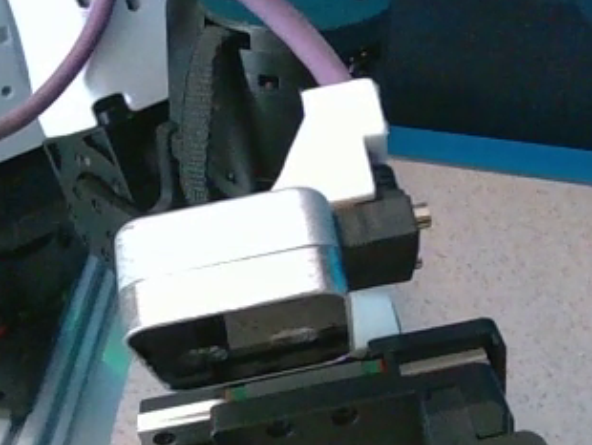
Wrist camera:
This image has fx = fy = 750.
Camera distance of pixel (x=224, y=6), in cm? about 21.4 cm
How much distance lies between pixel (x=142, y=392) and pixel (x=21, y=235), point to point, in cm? about 13.0 cm
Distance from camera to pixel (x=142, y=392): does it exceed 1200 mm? nope
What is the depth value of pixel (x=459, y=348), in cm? about 19.1 cm
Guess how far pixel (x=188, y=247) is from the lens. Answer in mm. about 136 mm
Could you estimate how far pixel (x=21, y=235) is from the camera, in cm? about 43.8 cm
